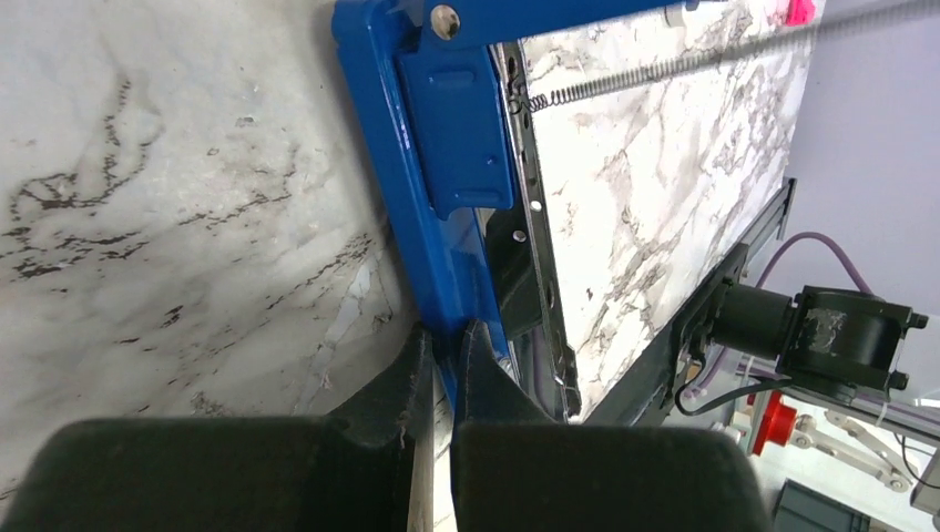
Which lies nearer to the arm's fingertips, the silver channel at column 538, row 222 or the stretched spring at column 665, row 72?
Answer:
The closer one is the silver channel.
